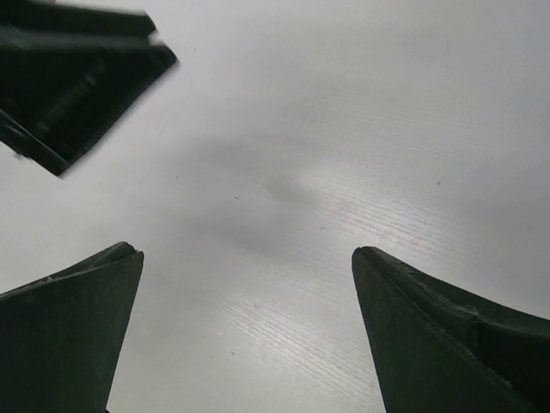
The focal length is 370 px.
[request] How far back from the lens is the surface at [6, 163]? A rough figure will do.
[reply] 0.62 meters.
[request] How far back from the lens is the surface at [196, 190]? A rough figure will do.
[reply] 0.45 meters.
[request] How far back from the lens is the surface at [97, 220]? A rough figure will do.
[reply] 0.51 meters.
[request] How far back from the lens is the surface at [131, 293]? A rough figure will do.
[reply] 0.14 meters.
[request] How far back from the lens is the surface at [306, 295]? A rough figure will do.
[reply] 0.38 meters.
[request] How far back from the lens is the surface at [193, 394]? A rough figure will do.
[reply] 0.41 meters.
